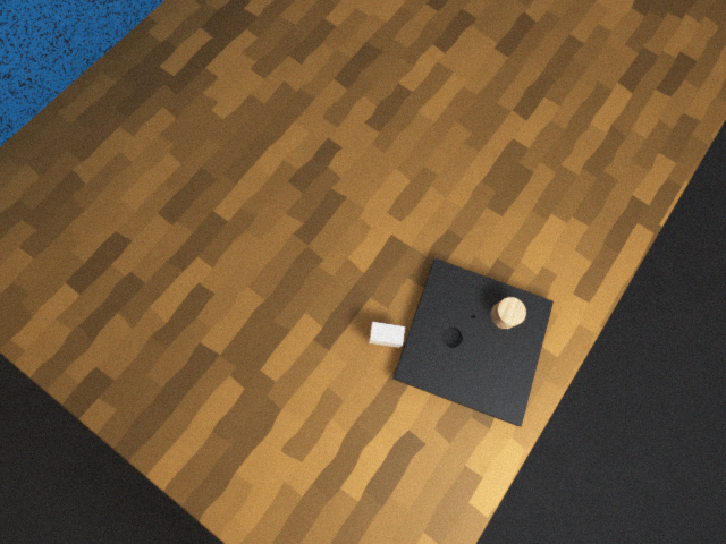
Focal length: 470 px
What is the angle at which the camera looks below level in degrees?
74

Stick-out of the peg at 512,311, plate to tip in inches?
1.4

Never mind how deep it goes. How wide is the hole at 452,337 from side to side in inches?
1.2

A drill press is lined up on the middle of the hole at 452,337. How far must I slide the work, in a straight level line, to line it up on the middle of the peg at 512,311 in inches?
3.5

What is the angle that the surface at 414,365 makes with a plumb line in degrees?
90

